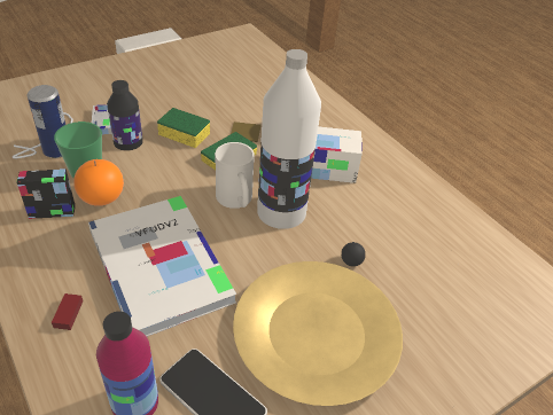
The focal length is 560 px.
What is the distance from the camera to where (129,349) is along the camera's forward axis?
0.625m

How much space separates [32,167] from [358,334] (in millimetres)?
672

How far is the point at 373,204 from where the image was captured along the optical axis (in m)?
1.041

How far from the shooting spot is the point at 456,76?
2.696 meters

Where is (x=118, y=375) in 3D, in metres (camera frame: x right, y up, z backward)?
(-0.177, -0.188, -0.632)

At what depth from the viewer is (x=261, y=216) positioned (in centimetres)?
98.9

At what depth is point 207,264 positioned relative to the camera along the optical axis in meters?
0.884

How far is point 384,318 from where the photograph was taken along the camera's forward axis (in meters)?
0.842

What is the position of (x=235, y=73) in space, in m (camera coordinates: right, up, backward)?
(-0.097, 0.318, -1.342)

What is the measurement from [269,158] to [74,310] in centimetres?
36.8

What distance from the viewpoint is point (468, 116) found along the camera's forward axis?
2454 millimetres

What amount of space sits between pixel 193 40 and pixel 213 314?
851mm

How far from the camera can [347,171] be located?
1.062m

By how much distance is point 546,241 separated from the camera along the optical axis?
1930mm

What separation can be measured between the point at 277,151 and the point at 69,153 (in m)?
0.377

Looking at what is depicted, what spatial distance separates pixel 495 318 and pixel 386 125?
62.33 inches

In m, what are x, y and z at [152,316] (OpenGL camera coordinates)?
(-0.178, -0.157, -0.807)
